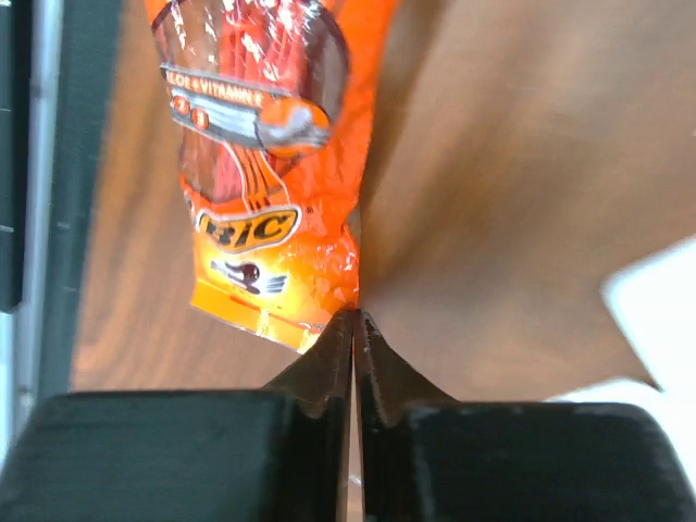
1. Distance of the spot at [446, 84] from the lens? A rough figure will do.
about 5 in
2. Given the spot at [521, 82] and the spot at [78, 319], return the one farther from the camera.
the spot at [78, 319]
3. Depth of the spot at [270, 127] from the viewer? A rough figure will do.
about 4 in
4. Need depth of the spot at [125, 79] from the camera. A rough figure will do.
about 6 in
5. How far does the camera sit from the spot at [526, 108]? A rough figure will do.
about 5 in
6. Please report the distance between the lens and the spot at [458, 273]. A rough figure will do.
about 6 in
